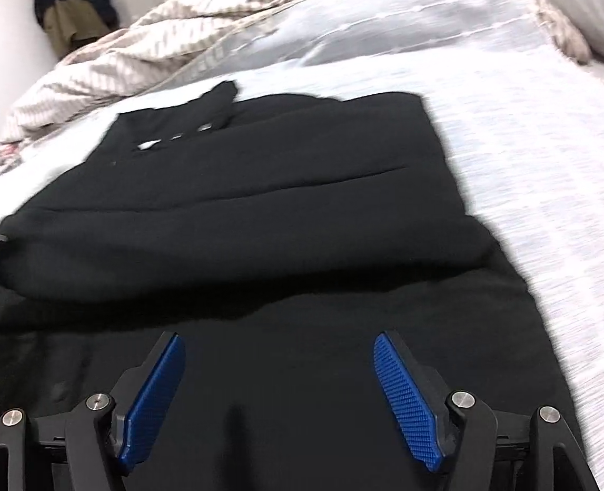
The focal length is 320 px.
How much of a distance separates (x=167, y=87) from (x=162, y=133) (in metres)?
0.342

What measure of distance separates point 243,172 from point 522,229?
0.216 metres

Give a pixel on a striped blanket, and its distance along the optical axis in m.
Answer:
(185, 39), 0.526 m

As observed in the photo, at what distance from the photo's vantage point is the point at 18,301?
0.629ft

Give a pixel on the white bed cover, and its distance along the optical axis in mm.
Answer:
[543,197], 210 mm

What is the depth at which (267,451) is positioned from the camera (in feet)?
0.394

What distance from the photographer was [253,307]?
0.175 m

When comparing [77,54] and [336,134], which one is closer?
[336,134]

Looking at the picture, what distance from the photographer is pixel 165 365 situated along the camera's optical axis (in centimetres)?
8.9

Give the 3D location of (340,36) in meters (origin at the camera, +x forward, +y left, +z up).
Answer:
(0.460, -0.070, 0.349)

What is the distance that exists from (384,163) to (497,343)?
5.69 inches

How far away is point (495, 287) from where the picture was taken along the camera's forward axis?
0.486ft

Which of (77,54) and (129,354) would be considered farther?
(77,54)

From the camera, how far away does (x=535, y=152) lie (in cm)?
24.5

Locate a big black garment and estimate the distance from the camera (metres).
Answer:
(258,218), 0.190 metres

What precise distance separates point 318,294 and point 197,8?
663 millimetres

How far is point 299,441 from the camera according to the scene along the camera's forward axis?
0.399 ft

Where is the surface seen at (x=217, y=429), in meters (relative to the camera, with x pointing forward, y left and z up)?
(0.131, 0.039, -0.086)

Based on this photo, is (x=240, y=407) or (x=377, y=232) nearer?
(x=240, y=407)

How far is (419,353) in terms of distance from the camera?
0.136 metres
